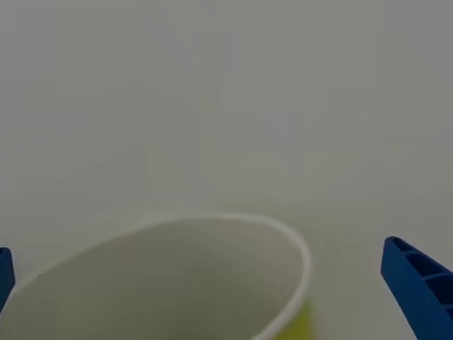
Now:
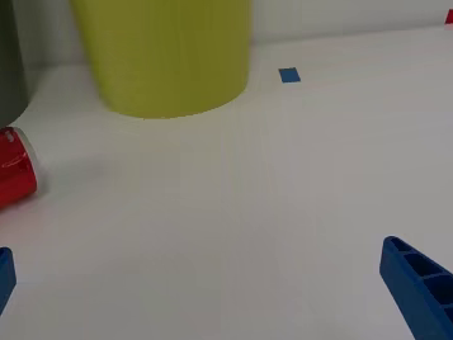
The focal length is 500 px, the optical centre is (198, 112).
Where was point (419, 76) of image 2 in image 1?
out of view
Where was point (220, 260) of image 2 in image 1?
out of view
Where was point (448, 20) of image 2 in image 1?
out of view
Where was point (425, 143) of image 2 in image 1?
out of view
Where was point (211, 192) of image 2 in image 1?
out of view
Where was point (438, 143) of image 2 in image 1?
out of view
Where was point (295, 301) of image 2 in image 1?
out of view
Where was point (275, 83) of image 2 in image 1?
out of view
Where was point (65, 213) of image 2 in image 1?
out of view
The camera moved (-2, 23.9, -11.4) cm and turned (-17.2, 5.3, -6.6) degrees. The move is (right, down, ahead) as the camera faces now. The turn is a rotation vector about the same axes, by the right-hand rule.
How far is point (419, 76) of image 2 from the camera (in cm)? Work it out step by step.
Same point in image 1: out of view, so can't triangulate
Estimated depth ≈ 49.4 cm
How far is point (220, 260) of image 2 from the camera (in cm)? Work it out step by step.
Same point in image 1: out of view, so can't triangulate
Estimated depth ≈ 29.6 cm
